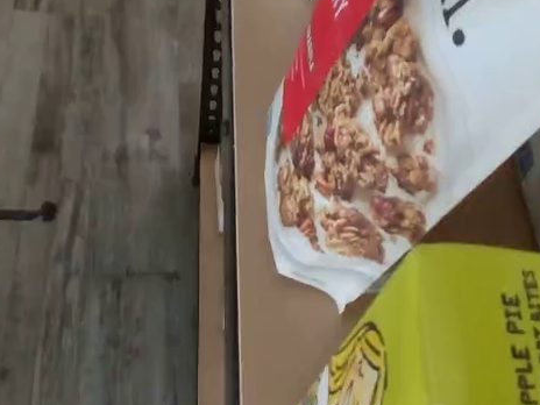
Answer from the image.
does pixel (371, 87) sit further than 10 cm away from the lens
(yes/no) yes
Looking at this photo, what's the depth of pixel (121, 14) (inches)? 55.5 in
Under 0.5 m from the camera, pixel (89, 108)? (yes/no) no
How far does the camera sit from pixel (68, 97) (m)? 1.281 m
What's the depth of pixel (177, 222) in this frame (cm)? 116.3 cm
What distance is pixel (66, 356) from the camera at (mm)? 1018 mm
